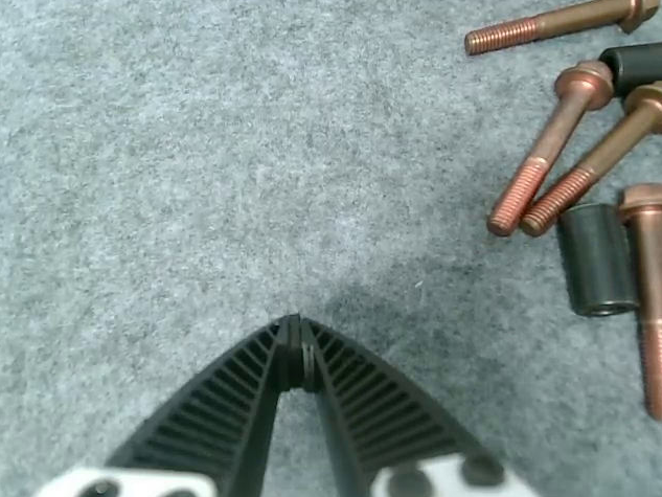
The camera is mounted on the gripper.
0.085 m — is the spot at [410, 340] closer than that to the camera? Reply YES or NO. NO
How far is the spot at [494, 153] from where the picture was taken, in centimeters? ~18.3 cm
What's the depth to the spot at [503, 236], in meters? ~0.170 m
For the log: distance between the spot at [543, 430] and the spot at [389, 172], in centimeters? ~10.3 cm
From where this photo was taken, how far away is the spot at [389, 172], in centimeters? ~18.3 cm
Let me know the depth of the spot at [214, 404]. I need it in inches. ~3.8 in
